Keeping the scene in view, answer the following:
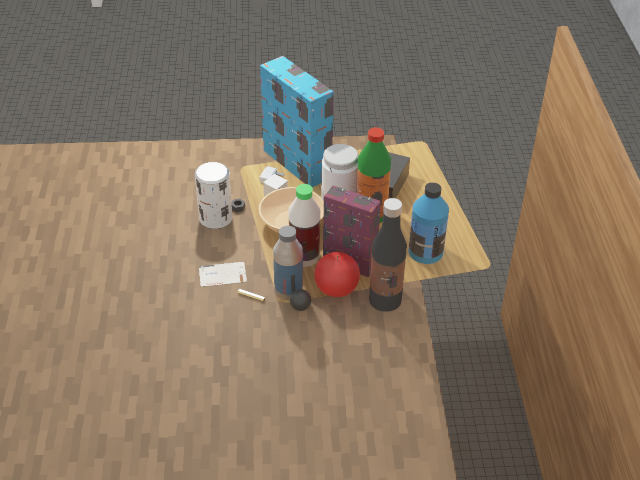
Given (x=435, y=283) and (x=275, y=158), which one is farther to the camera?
(x=435, y=283)

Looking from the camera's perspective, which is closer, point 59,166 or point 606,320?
point 606,320

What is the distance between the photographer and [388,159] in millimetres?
1820

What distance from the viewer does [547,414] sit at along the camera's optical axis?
7.006ft

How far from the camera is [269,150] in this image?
2.058 m

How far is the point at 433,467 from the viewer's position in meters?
1.491

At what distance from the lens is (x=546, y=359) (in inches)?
83.88

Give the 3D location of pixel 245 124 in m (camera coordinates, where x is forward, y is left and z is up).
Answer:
(3.189, 0.248, 0.385)

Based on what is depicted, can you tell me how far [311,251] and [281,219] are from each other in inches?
5.72

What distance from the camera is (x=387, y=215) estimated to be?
1600mm

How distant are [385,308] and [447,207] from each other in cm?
22.1

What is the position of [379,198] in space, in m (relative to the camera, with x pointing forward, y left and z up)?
(1.863, -0.116, 0.081)

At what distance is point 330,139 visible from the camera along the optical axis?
1941 mm

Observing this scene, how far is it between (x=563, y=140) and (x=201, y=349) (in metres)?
0.859

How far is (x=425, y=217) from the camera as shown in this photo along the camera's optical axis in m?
1.750

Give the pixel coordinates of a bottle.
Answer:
[374, 169]

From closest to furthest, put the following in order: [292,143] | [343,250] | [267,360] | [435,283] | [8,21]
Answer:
[267,360]
[343,250]
[292,143]
[435,283]
[8,21]

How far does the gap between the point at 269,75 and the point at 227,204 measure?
0.279 m
